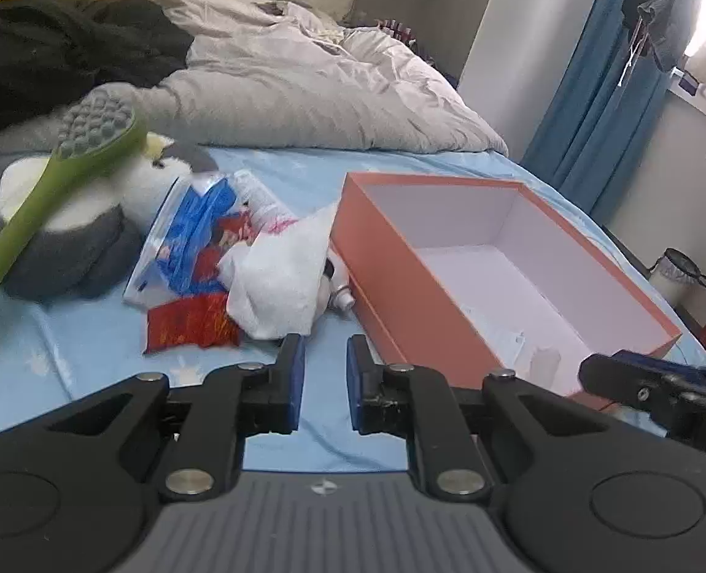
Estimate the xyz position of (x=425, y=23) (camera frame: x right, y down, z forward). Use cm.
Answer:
(39.0, -132.8, 205.3)

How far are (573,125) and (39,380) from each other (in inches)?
105.35

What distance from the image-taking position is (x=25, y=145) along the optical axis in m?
0.519

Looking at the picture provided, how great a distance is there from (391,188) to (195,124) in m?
0.333

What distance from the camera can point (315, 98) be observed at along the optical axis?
75.2 cm

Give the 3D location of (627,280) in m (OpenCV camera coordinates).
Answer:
(0.352, 0.001, 0.514)

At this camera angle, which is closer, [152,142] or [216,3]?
[152,142]

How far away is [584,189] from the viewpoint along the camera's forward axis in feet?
7.459

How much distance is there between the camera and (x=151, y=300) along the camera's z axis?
1.374 ft

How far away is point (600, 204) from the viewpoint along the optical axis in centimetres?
228.2

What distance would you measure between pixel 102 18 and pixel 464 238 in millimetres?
870

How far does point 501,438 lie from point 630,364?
0.427 feet

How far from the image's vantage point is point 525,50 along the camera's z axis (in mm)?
1975

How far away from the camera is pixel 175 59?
754 millimetres

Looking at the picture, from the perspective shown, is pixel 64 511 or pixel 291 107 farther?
pixel 291 107

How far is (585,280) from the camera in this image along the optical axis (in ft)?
1.887

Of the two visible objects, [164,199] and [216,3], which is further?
[216,3]
